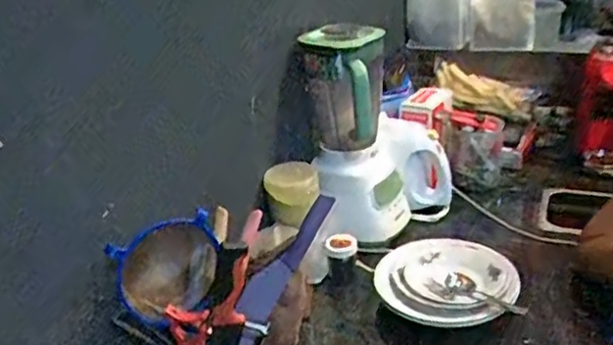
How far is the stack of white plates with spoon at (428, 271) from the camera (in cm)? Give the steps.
Opposite edges: (372, 282), (520, 282)
Actual size across the line of sight ~ 23.8 cm
Size in pixels = 520 - 372 = 148 px
Focal length ~ 630 px
Depth = focal length * actual size / size in pixels = 630 * 23.8 / 148 = 101.3 cm
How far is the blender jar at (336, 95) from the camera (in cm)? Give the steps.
Opposite edges: (341, 23), (341, 151)
Actual size across the line of sight ~ 22.5 cm
Size in pixels = 151 - 23 = 128 px
Depth = focal length * actual size / size in pixels = 630 * 22.5 / 128 = 110.7 cm
